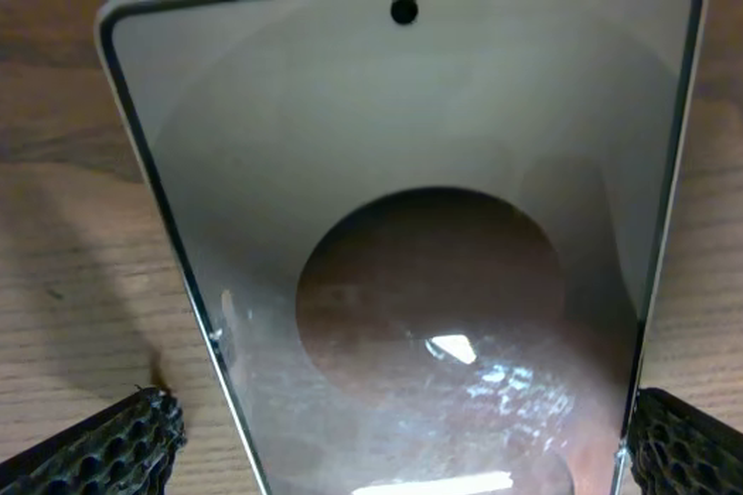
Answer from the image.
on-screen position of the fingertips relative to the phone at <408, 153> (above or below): below
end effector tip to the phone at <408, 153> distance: 54 mm
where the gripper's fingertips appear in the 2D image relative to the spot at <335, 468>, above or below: above
